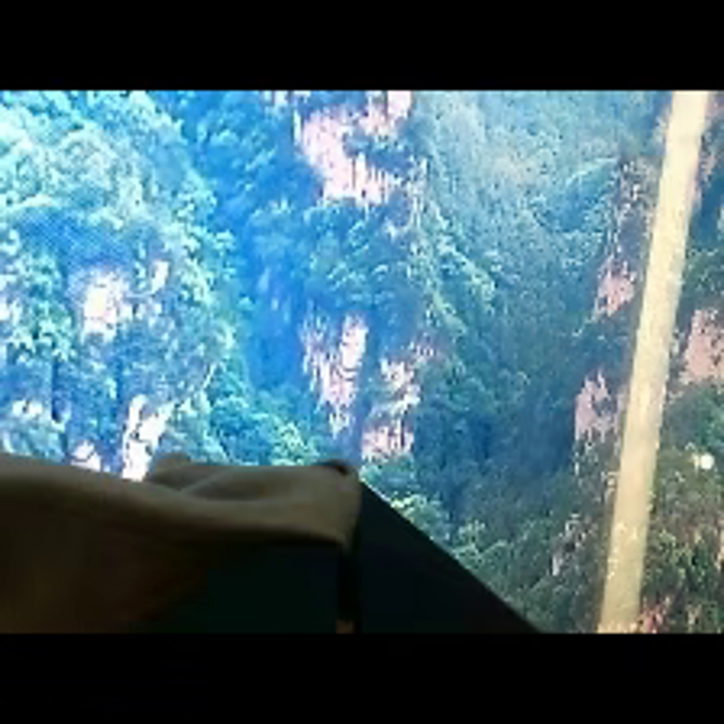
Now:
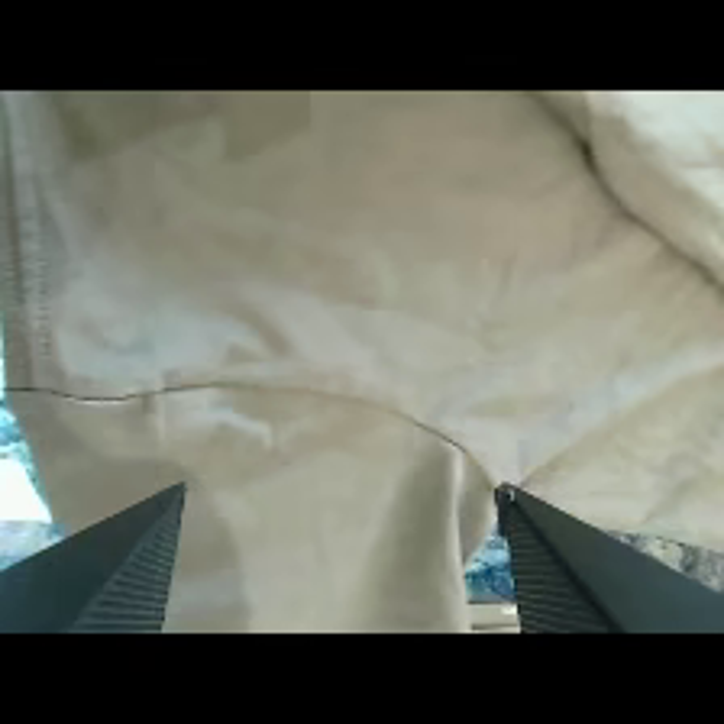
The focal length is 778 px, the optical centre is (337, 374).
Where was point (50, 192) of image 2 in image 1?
out of view
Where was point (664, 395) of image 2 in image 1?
out of view
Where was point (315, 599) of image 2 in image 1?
out of view
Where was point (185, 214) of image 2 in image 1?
out of view
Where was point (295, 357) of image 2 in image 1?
out of view
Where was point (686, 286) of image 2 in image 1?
out of view
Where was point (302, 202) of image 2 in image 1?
out of view
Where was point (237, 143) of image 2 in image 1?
out of view
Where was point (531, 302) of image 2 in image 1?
out of view
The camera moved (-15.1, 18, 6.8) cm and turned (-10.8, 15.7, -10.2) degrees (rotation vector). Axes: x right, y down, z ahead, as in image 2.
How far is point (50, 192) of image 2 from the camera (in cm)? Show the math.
Match in image 1: out of view, so can't triangulate
Estimated depth ≈ 21.8 cm
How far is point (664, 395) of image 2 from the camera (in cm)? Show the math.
Match in image 1: out of view, so can't triangulate
Estimated depth ≈ 44.6 cm
